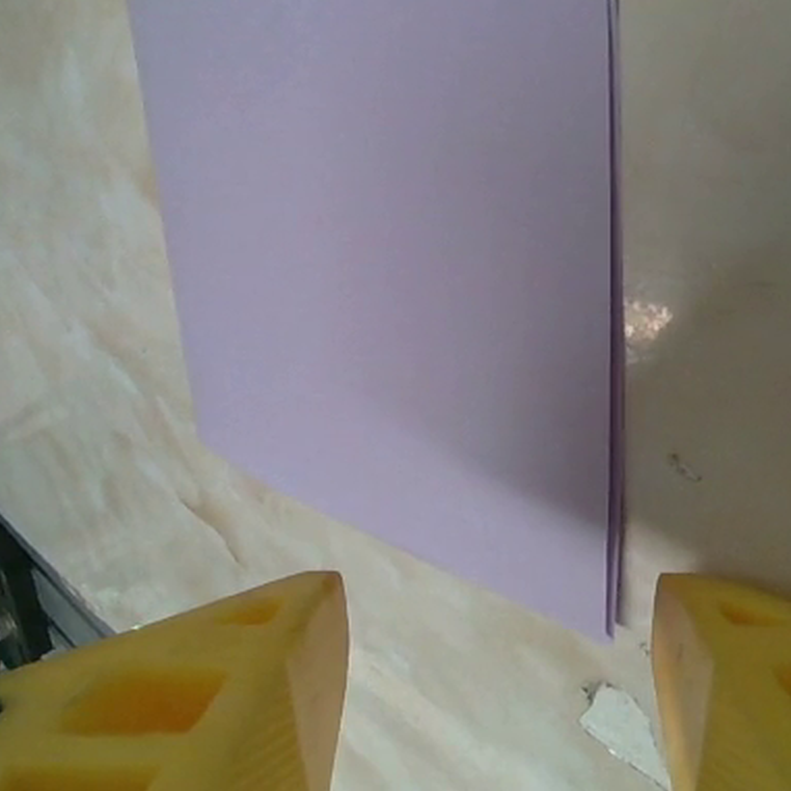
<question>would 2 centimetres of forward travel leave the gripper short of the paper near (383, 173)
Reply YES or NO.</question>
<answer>YES</answer>
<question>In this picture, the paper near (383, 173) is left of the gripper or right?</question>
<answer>My answer: left.</answer>
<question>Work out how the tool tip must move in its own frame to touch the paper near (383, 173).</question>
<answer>Shift 1.6 centimetres to the left, 4.1 centimetres up and 3.8 centimetres forward.</answer>
